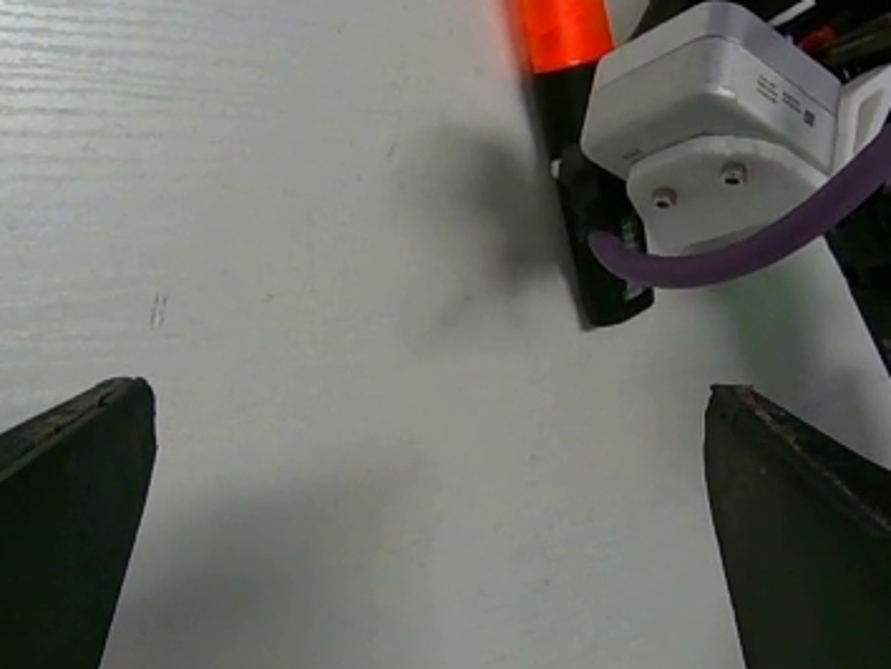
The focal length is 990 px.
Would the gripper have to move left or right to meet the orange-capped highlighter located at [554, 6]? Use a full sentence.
To reach the orange-capped highlighter located at [554, 6], the hand has to go right.
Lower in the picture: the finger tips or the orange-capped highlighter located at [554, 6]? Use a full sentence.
In the picture, the finger tips appear lower than the orange-capped highlighter located at [554, 6].
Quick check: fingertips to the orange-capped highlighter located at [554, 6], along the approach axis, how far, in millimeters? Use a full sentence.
Counting only the direction the gripper points, the orange-capped highlighter located at [554, 6] is ahead of the jaw tips by 140 mm.
